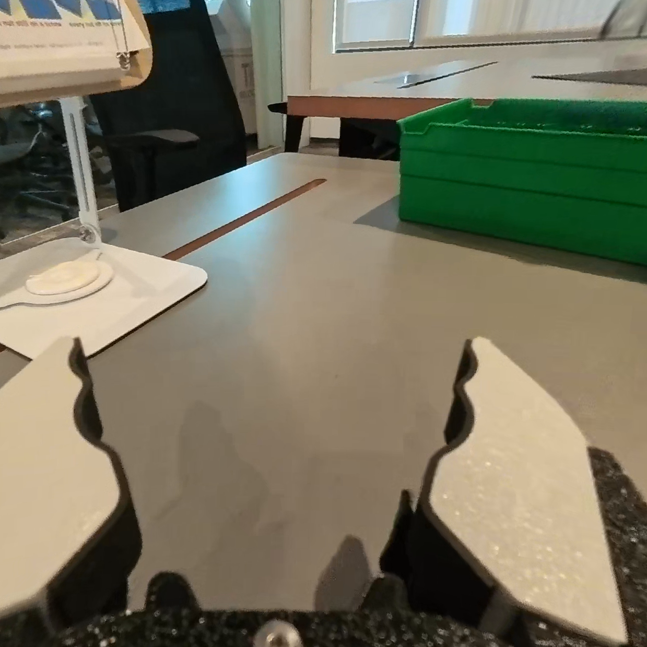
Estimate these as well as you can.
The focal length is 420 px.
From where this photo was taken, how far away is pixel (74, 534)?
a. 0.02m b. 0.06m c. 0.01m d. 0.03m
b

Which of the two, pixel (256, 93) or pixel (207, 563), is further from the camera?
a. pixel (256, 93) b. pixel (207, 563)
a

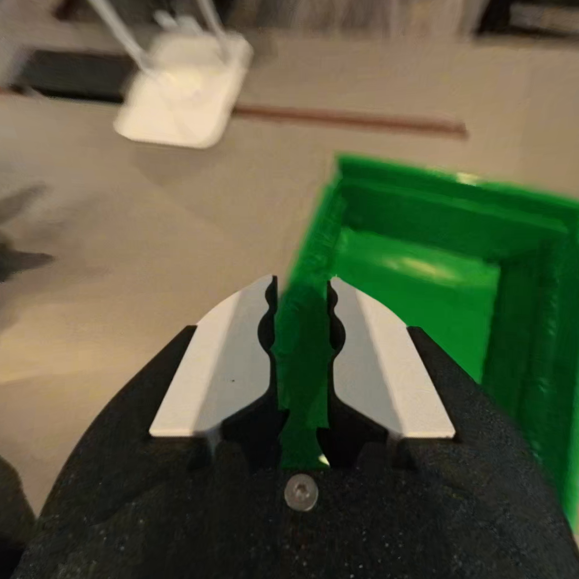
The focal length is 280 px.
From where this photo was taken, how far away is pixel (413, 110)?
a. 0.18m b. 0.39m
b

Which of the two, pixel (355, 220) or pixel (182, 401), is further from the camera?
a. pixel (355, 220) b. pixel (182, 401)
a

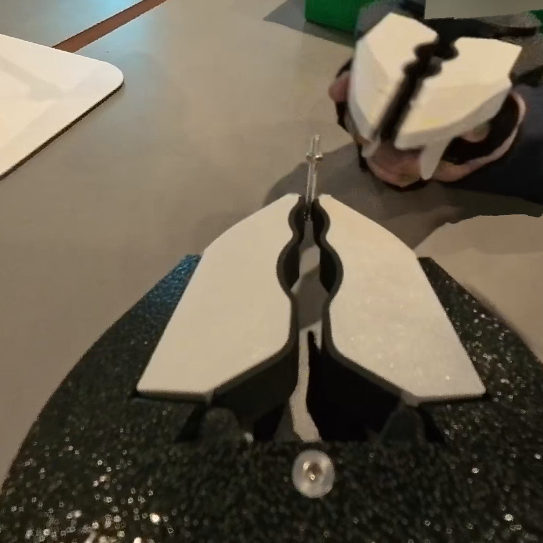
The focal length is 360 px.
From where this photo was taken, how far away is pixel (199, 216)?
a. 0.35m b. 0.22m
b

